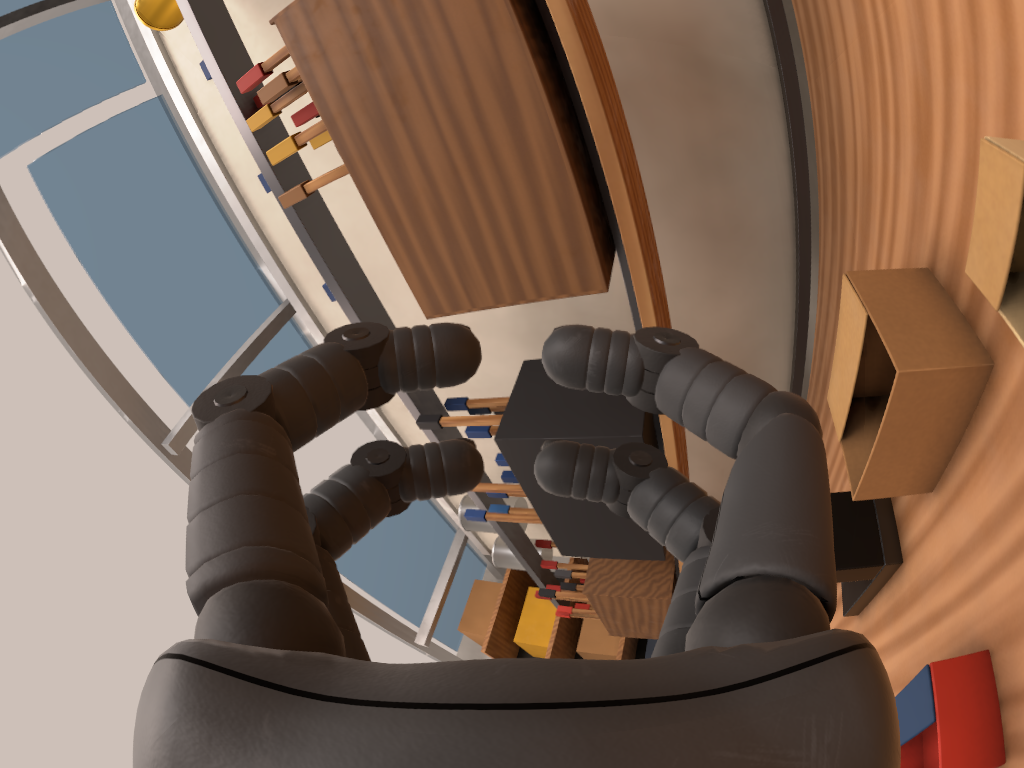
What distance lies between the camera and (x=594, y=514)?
35.76 inches

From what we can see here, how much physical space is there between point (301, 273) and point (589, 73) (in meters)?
1.14

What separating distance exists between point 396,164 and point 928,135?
0.55 meters

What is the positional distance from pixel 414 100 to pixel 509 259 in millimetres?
224

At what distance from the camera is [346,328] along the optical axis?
4.08 inches

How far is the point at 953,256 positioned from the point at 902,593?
34.2 cm

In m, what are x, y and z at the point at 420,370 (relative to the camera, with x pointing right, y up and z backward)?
(-0.021, 0.003, -0.101)

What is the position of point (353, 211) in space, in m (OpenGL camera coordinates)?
(-0.404, 0.440, -1.042)

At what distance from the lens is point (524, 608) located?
2.70 metres

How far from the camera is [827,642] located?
0.03 meters

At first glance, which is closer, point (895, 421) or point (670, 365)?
point (670, 365)

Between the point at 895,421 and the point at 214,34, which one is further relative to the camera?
the point at 214,34

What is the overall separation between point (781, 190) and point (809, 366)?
5.913ft

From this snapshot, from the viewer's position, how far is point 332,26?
1.190 ft

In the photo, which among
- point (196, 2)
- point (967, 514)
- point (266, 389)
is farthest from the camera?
point (196, 2)

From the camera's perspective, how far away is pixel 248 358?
64.52 inches

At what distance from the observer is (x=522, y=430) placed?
2.635 ft

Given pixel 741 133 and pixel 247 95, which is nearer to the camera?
pixel 247 95

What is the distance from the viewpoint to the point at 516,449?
2.672 feet

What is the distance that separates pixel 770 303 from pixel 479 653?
3758mm

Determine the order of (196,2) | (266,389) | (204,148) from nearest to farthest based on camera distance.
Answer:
1. (266,389)
2. (196,2)
3. (204,148)

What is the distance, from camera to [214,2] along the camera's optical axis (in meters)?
0.46

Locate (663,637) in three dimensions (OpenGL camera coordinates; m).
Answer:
(0.031, -0.051, -0.078)
